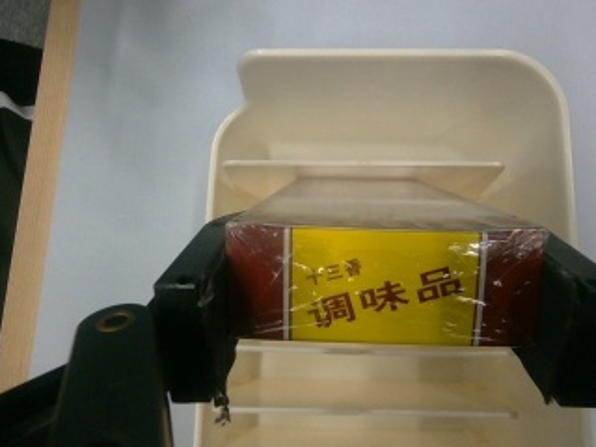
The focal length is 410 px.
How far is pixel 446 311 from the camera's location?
64 millimetres

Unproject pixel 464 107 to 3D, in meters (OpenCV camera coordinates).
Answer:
(0.074, -0.052, 0.174)

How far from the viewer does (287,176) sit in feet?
0.651

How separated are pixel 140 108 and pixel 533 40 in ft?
0.814

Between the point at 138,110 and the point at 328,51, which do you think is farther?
the point at 138,110

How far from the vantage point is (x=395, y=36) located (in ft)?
0.817

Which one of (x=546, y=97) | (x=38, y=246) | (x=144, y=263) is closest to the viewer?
(x=546, y=97)

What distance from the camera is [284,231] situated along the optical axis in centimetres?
6.7

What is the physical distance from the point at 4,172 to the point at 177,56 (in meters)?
0.152

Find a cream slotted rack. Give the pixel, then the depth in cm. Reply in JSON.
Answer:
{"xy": [401, 103], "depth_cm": 17.9}

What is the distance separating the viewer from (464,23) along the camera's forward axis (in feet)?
0.807

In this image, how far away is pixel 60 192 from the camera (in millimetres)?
255

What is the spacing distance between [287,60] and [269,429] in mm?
189

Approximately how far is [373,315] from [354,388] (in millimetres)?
179

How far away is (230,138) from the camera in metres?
0.200

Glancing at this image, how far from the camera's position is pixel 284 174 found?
0.197 metres

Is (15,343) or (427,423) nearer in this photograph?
(427,423)

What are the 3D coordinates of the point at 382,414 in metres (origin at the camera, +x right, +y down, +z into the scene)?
(0.046, 0.104, 0.217)
